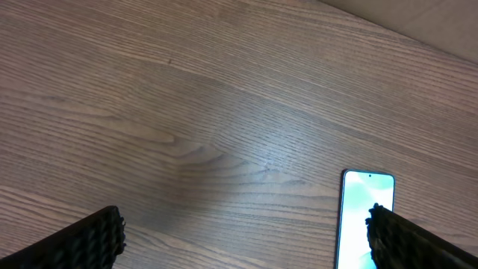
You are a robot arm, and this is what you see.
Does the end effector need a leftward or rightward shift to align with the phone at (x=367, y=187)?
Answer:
right
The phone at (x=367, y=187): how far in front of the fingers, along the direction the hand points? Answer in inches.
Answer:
7.8 inches
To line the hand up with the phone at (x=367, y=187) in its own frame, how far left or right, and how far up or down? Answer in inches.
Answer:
7.0 inches to the right / 5.5 inches down
